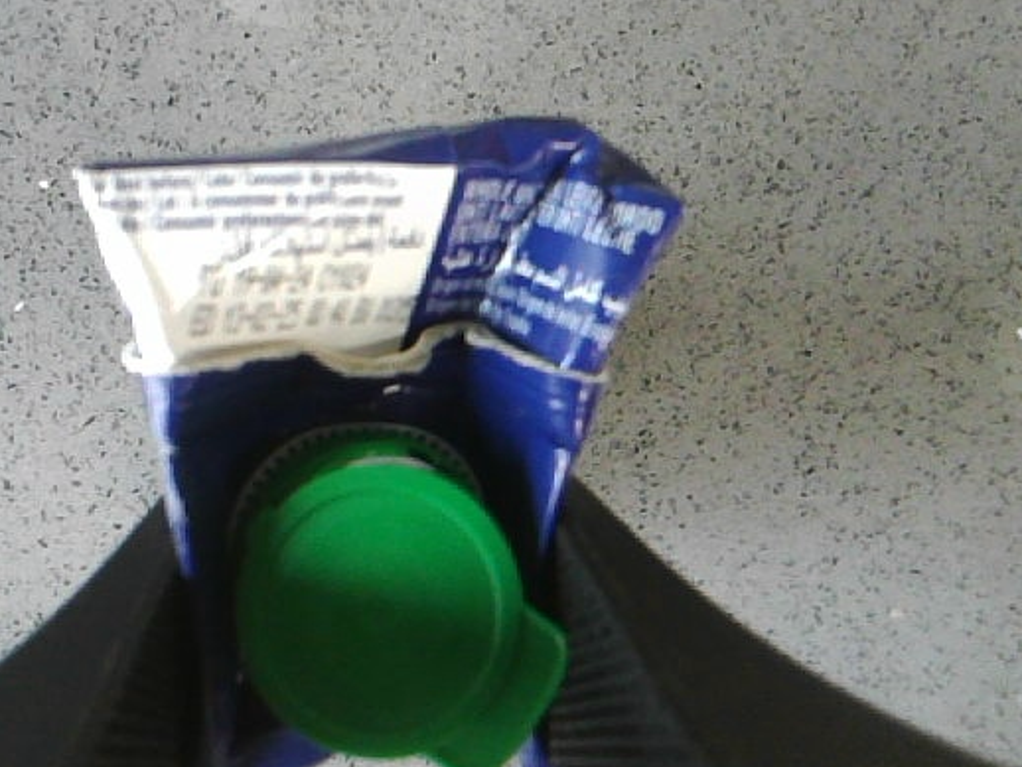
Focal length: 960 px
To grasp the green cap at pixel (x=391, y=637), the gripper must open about 3.4 centimetres.
